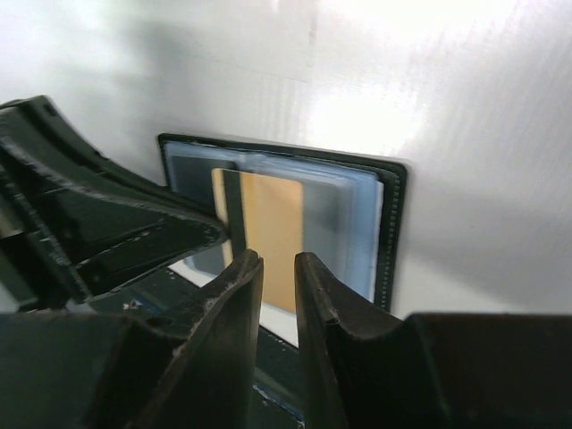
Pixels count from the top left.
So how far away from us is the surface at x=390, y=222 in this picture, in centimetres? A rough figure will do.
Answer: 16 centimetres
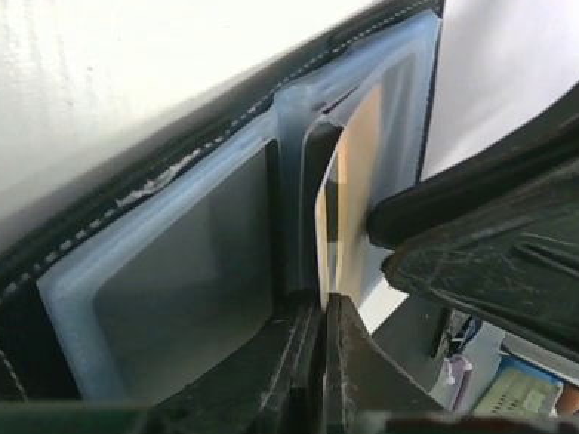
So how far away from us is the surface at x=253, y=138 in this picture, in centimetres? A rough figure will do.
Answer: 12 centimetres
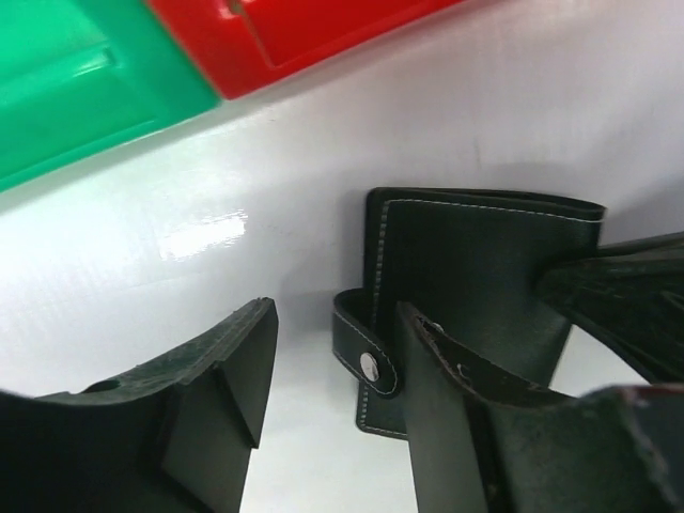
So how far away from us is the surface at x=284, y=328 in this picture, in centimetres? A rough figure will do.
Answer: 18 centimetres
